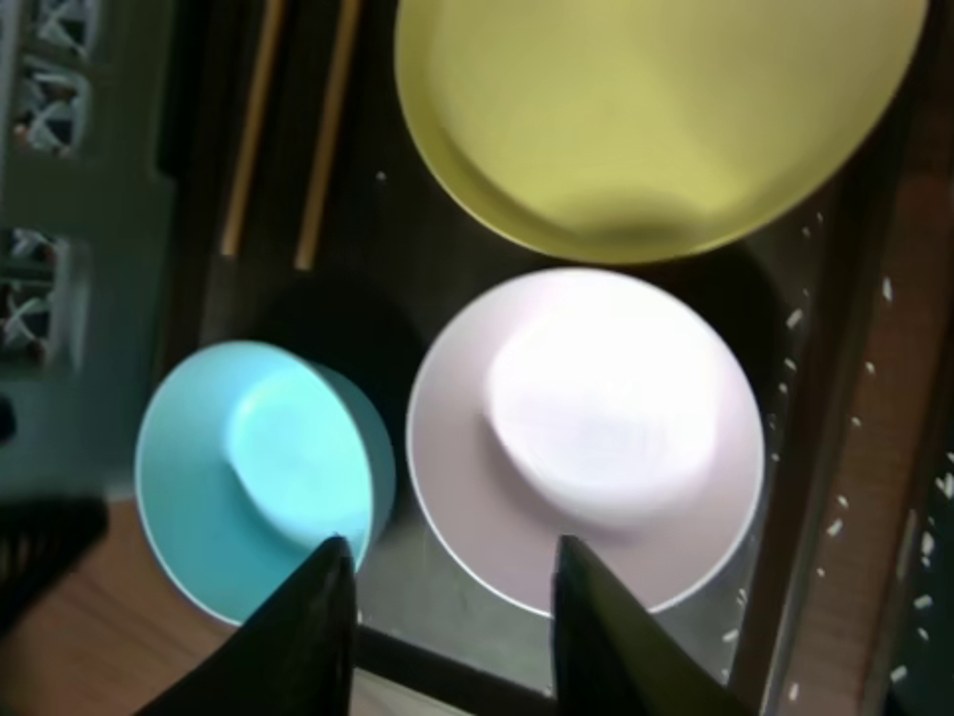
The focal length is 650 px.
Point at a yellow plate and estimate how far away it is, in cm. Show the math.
Location: (631, 126)
Edge pixels: (412, 132), (867, 132)
Size in the image = 867 - 412 = 455 px
True size ≈ 16.4 cm
Distance from the camera = focal length * true size / size in the image = 650 * 16.4 / 455 = 23.4 cm
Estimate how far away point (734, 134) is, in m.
0.23
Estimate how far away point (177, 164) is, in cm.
31.6
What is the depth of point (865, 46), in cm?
21.3
